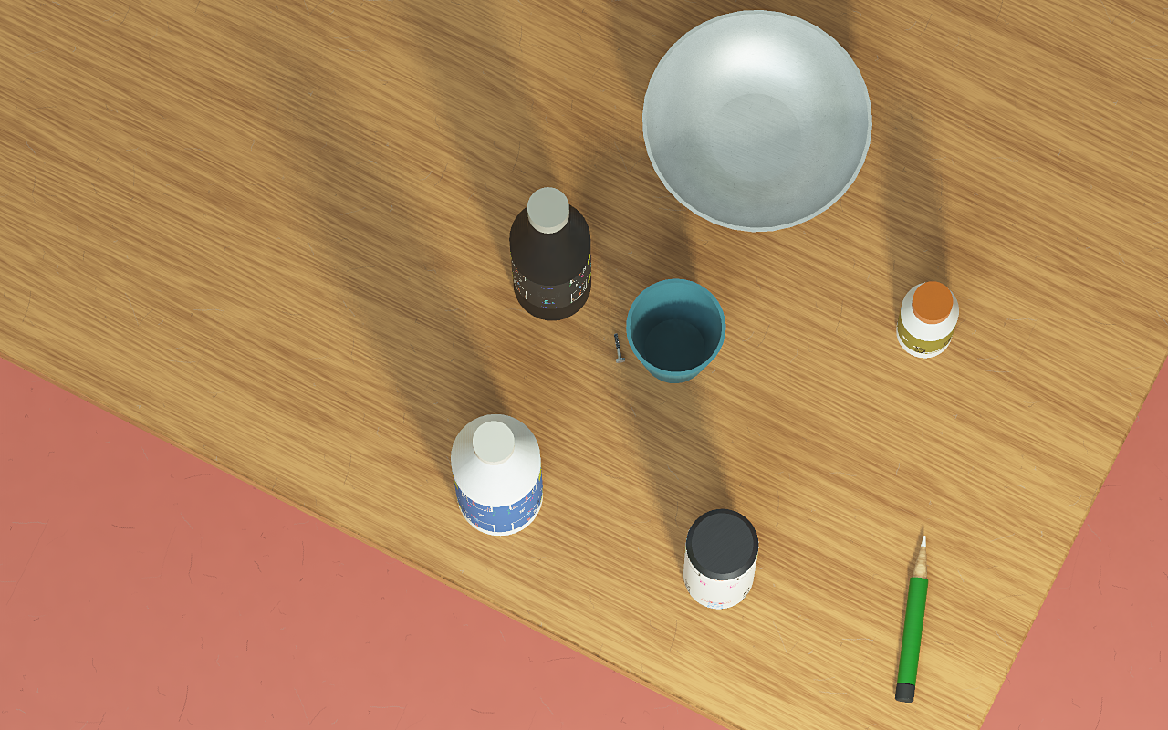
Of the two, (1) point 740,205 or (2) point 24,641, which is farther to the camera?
(2) point 24,641

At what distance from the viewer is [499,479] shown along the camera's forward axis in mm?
3391

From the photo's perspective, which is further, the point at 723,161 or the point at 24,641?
the point at 24,641

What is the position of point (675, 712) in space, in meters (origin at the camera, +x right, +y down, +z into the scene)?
(0.082, 0.309, 4.169)

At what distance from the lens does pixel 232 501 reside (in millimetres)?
4213

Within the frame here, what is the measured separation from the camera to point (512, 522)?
3499 millimetres

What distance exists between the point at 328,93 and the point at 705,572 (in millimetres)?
509

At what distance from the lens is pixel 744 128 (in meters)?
3.61

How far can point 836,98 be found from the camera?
11.798ft

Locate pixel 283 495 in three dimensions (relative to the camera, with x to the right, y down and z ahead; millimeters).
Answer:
(-228, 99, 3553)

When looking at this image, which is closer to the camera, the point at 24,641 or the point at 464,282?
the point at 464,282

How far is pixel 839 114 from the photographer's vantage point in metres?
3.59

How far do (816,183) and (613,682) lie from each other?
73.9cm

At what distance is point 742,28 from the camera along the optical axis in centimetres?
359.3

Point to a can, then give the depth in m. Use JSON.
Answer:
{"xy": [720, 558], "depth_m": 3.403}

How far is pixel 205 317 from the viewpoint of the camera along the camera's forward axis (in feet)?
11.75

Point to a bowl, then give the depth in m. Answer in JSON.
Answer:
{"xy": [756, 120], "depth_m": 3.609}

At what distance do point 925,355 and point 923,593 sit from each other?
0.18 m

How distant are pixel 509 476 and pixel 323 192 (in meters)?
0.34
